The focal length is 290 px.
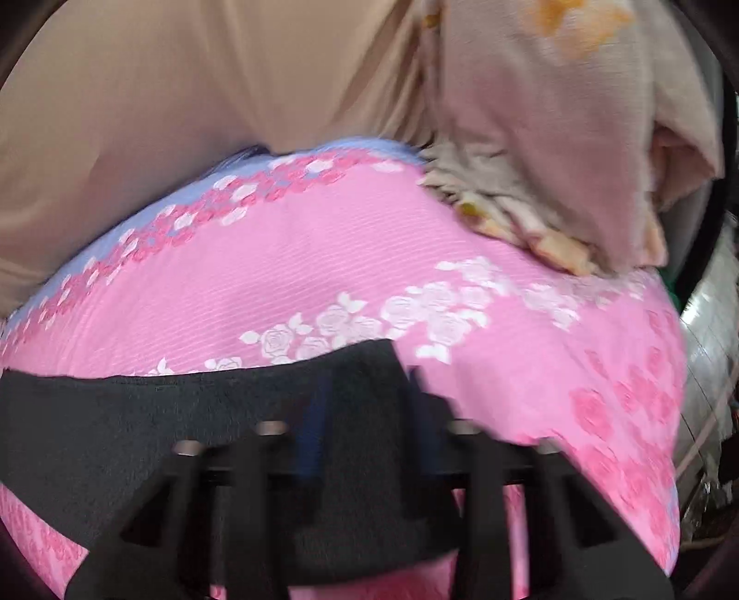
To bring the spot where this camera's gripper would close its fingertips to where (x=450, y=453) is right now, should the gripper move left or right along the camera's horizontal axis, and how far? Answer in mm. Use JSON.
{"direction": "right", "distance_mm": 22}

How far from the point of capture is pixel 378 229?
242 mm

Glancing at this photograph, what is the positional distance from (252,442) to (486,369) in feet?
0.405

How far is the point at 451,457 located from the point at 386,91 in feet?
1.458

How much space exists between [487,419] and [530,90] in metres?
0.268

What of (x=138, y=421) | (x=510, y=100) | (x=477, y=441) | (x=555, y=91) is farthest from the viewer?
(x=510, y=100)

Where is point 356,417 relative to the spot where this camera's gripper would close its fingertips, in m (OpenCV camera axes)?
(-0.007, 0.019, -0.002)

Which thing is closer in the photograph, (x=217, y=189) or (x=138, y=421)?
(x=138, y=421)

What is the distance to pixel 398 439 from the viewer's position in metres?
0.117

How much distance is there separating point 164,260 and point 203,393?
20.5 cm

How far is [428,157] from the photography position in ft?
1.259

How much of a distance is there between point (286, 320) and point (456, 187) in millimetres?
242

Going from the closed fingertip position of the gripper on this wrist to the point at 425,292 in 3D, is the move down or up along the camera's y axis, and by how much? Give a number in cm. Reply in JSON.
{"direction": "up", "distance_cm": 4.2}

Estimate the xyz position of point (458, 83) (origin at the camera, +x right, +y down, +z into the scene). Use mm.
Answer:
(102, -245, 241)

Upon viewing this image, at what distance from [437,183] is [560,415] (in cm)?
27.6

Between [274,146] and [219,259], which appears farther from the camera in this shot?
[274,146]

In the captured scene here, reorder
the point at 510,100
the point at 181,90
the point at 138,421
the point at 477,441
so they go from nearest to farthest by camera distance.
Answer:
the point at 477,441 < the point at 138,421 < the point at 510,100 < the point at 181,90

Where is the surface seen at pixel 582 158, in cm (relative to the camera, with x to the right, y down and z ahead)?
(19.2, -12.8, 17.8)

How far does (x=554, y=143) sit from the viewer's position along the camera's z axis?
0.195 metres

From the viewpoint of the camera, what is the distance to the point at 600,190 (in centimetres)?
18.4

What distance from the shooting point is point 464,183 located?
0.301 meters

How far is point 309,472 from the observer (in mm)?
66

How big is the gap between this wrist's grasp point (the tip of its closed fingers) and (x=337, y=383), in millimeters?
22

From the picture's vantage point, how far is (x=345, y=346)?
170mm

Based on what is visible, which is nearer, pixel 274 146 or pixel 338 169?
pixel 338 169

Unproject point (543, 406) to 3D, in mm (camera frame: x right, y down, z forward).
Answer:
(93, 56, 124)

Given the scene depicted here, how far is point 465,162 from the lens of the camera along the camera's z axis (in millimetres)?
311
